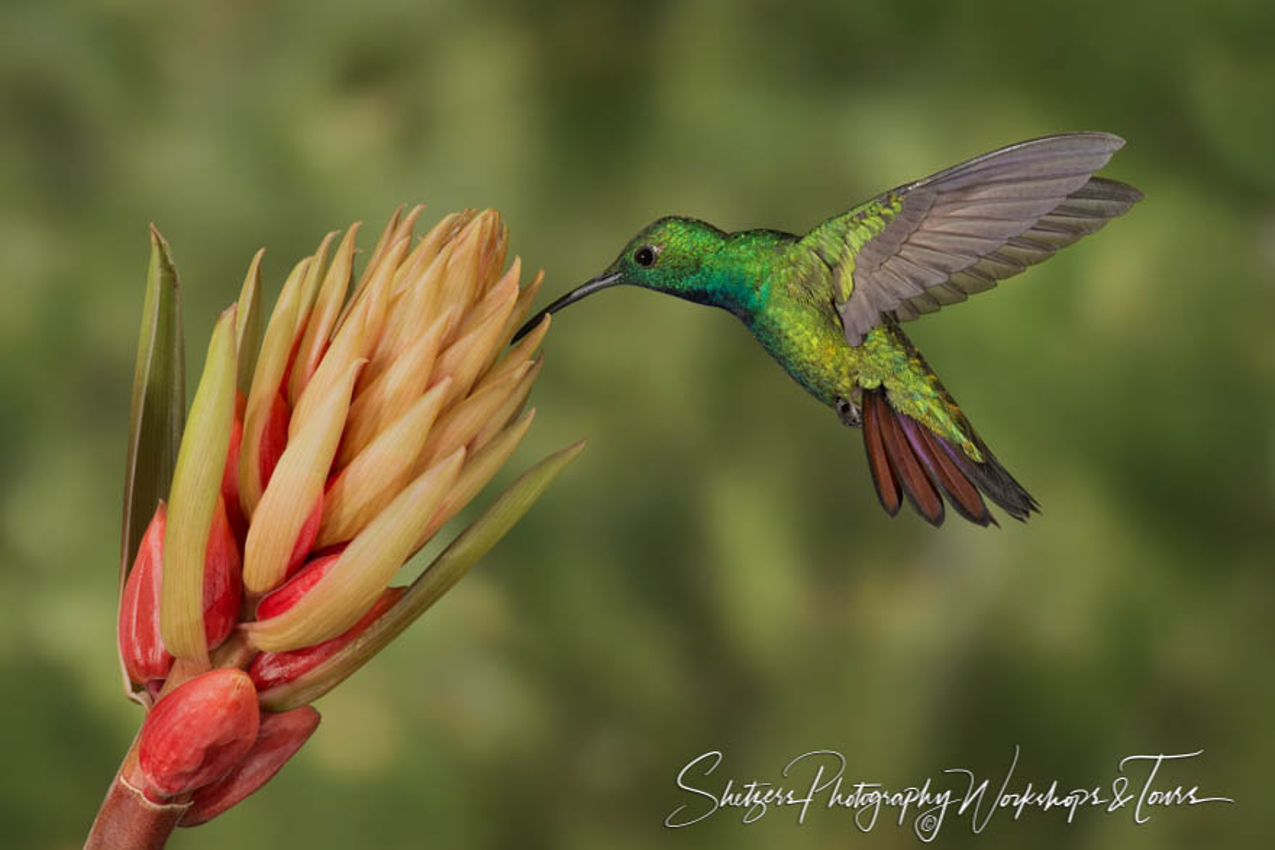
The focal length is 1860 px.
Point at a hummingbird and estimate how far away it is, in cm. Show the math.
Position in the image: (888, 288)
Endpoints: (515, 336), (1140, 197)
Apparent span = √((1140 − 515)² + (336 − 197)²) = 640 px
True span ≈ 13.0 cm
Depth = focal length × true span ÷ apparent span = 1860 × 13.0 ÷ 640 = 37.8 cm
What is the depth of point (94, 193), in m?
0.464
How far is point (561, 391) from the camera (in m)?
0.486
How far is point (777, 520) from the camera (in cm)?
49.5
